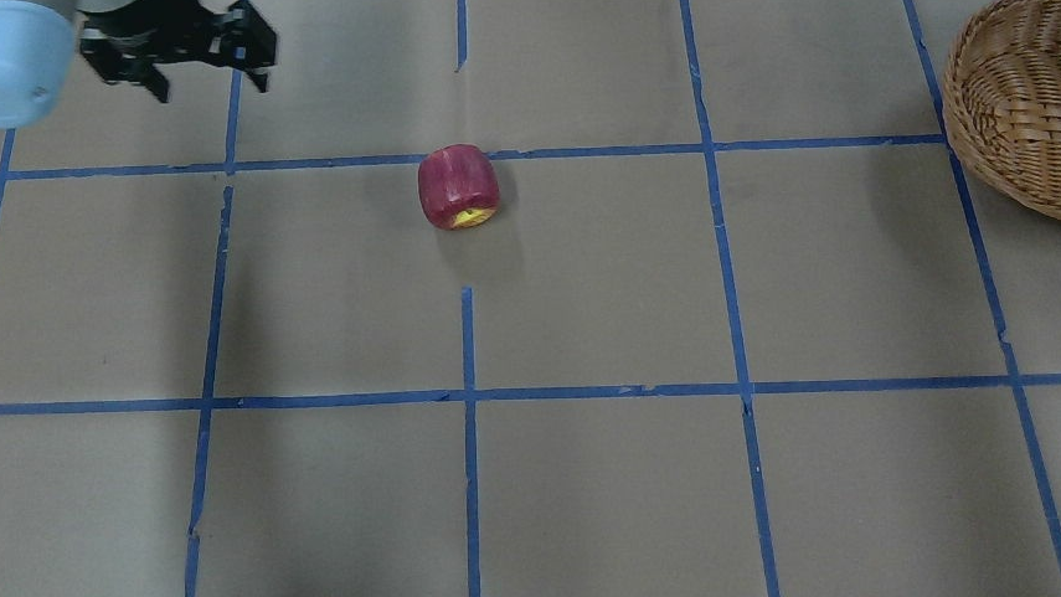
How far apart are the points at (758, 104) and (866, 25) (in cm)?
15.4
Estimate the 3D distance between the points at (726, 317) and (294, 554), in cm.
43.8
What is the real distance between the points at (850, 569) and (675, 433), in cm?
17.0
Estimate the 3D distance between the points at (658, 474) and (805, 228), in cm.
27.6
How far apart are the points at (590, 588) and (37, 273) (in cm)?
59.5
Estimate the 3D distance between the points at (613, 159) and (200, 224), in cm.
42.1
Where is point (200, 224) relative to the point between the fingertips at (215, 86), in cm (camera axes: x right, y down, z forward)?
-4.3, 12.8, 10.5
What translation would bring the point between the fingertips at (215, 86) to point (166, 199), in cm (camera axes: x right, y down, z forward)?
-8.0, 10.3, 11.5
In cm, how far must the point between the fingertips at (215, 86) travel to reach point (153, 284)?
21.9
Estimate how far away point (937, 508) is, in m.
0.728
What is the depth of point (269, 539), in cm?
74.5
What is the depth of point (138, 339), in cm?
82.8
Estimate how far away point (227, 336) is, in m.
0.824
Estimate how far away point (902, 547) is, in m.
0.717
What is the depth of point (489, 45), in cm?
93.8
